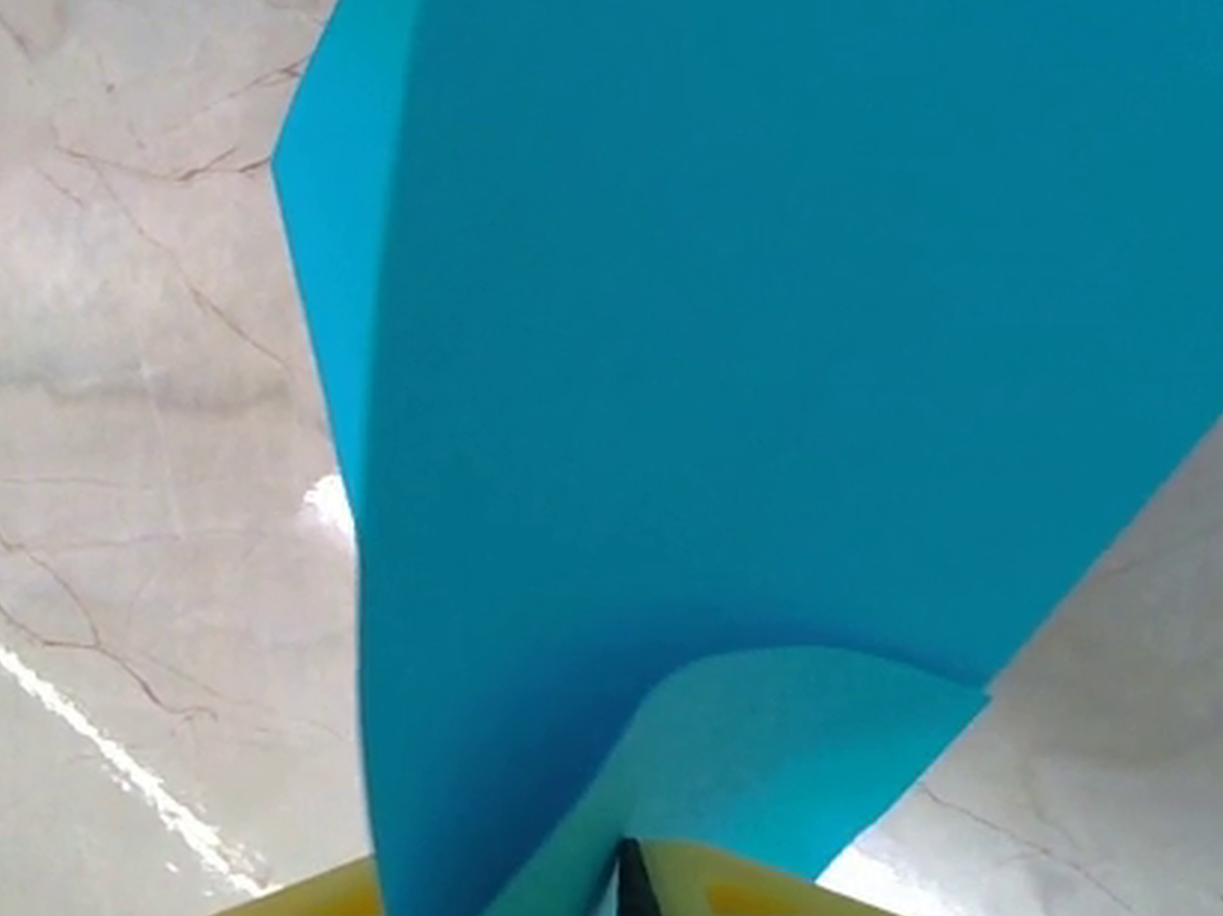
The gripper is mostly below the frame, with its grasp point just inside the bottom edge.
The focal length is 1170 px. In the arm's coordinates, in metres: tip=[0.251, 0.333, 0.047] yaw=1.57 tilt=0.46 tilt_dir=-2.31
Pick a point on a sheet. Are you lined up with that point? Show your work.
Sheet: pixel (843, 188)
Spot straight below the gripper: (549, 899)
Offset right in the picture ≈ 0.018 m
Offset up in the picture ≈ 0.057 m
Picture right, in the arm's axes = (cos(yaw), sin(yaw)) = (cos(1.57), sin(1.57)) = (0.001, 1.000)
Picture up, in the arm's axes = (-sin(yaw), cos(yaw)) = (-1.000, 0.001)
Move = offset right × picture right + offset up × picture up = 0.018 × (0.001, 1.000) + 0.057 × (-1.000, 0.001) = (-0.057, 0.018) m
Target = tip + move = (0.251, 0.333) + (-0.057, 0.018) = (0.194, 0.351) m
Length of the move = √((-0.057)² + 0.018²) = 0.060 m
Lined up (within 0.02 m)? 0.060 ≥ 0.02, so no
